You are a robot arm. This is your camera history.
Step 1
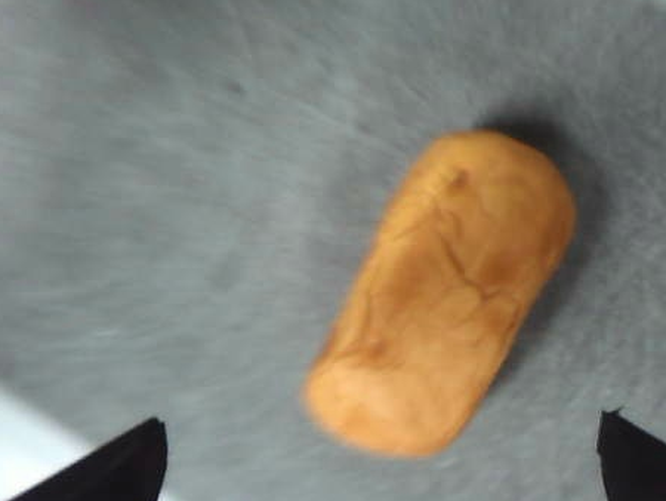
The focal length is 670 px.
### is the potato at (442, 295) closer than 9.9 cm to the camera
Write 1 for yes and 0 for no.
0

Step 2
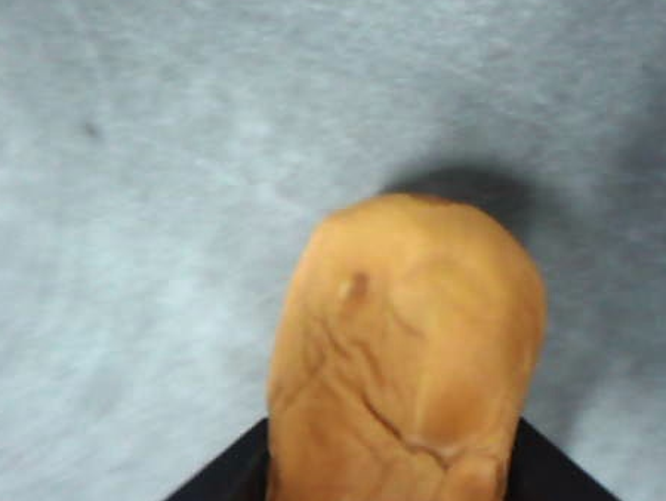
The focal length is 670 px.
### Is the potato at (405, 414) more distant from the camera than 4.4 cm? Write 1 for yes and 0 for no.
1

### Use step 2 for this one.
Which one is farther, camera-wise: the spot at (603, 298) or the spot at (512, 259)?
The spot at (603, 298)

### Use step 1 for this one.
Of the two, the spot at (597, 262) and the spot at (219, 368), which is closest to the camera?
The spot at (597, 262)

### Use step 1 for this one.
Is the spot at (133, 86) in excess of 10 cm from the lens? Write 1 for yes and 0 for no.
1

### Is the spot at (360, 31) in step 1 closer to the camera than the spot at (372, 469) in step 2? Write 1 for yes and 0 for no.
0

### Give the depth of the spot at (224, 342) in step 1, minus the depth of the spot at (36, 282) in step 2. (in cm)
6.8 cm

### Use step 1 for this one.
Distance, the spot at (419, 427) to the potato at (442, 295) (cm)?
3.5 cm

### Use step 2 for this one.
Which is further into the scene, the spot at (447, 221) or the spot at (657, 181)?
The spot at (657, 181)

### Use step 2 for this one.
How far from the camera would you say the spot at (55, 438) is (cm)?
17.2 cm

